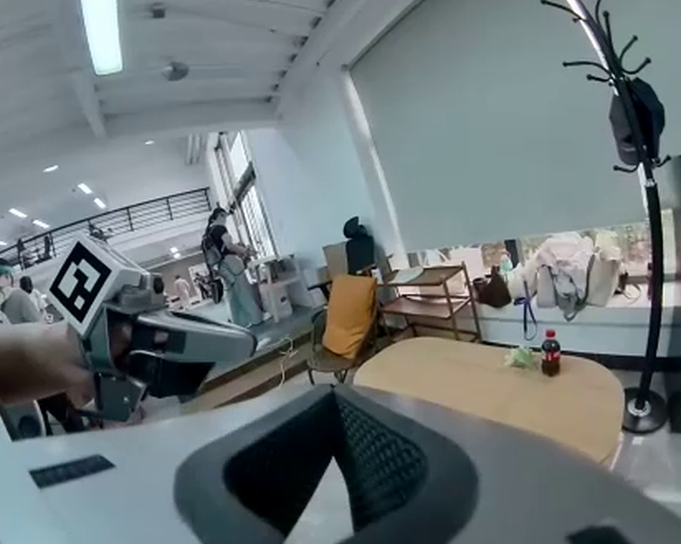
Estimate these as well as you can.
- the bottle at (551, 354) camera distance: 2.1 feet
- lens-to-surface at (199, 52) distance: 4.9 feet
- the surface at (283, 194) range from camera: 10.7 feet
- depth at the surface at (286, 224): 11.3 feet
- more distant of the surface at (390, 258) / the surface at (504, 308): the surface at (390, 258)
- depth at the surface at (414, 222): 6.7 feet
